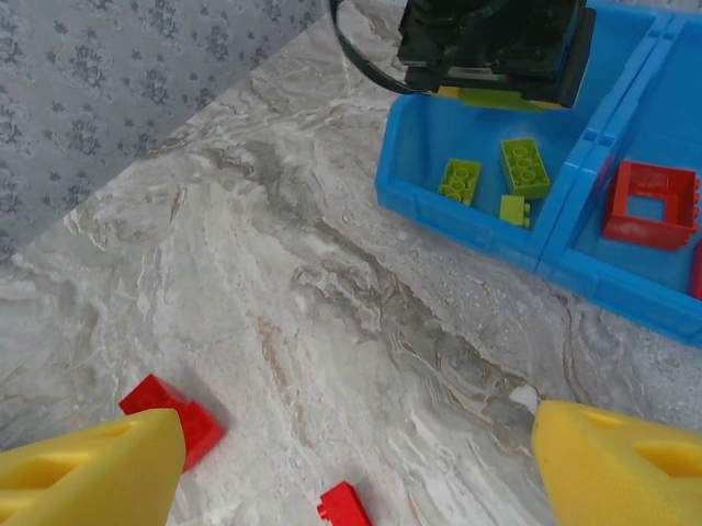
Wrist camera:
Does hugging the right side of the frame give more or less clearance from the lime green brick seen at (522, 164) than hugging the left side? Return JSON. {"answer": "less"}
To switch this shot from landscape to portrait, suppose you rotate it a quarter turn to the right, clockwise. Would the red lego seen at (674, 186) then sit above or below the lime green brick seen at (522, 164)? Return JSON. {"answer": "below"}
